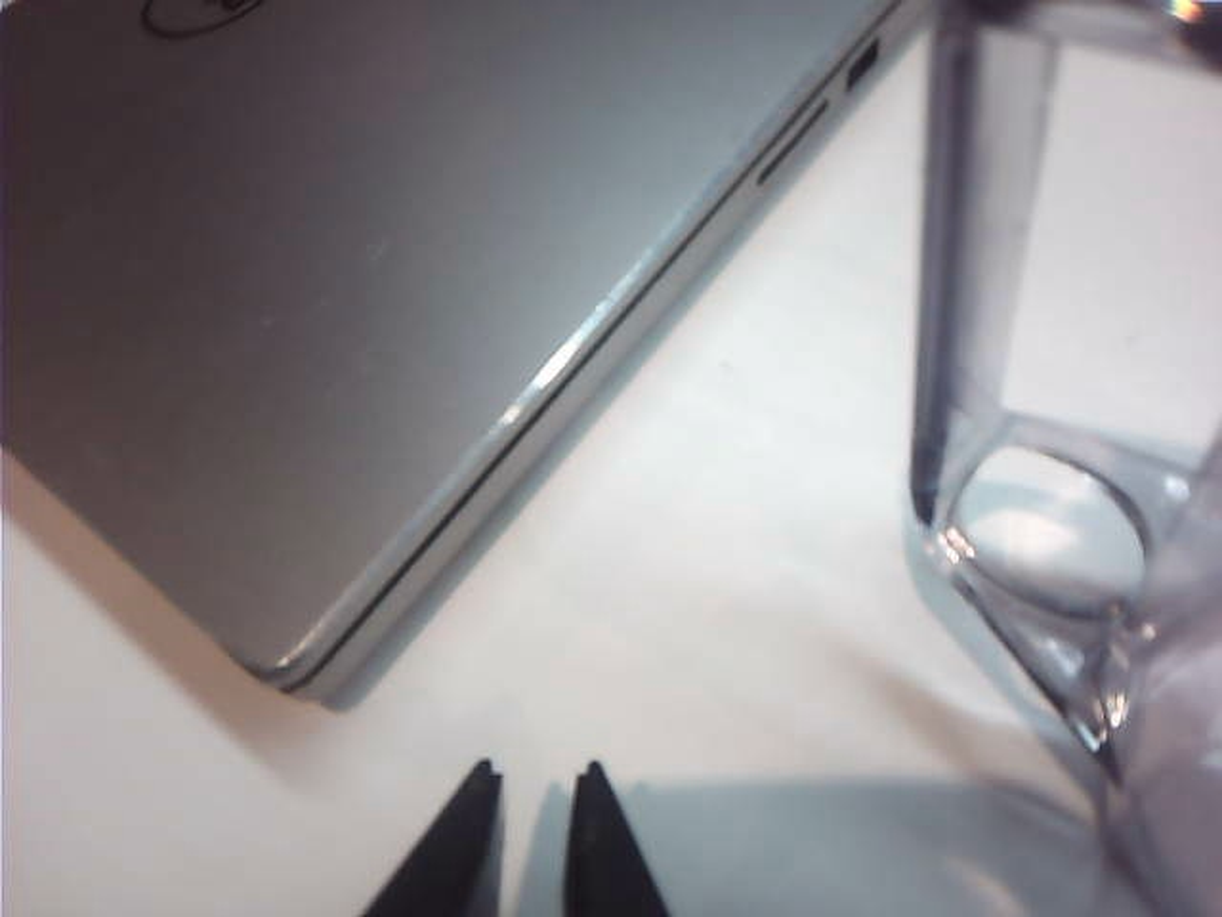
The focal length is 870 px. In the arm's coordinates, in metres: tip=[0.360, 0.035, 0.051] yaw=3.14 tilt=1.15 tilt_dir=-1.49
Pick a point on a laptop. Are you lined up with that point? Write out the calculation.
Laptop: at (333, 249)
Spot straight below the gripper: (595, 847)
Gap right in the image ~ -0.052 m
Gap up in the image ~ 0.105 m
Image right, in the arm's axes = (cos(yaw), sin(yaw)) = (cos(3.14), sin(3.14)) = (-1.000, 0.002)
Image up, in the arm's axes = (-sin(yaw), cos(yaw)) = (-0.002, -1.000)
Move = gap right * image right + gap up * image up = -0.052 * (-1.000, 0.002) + 0.105 * (-0.002, -1.000) = (0.052, -0.105) m
Goal = tip + move = (0.360, 0.035) + (0.052, -0.105) = (0.412, -0.070) m
Length of the move = sqrt(0.052**2 + (-0.105)**2) = 0.117 m
Lined up (within 0.02 m)? 0.117 >= 0.02, so no
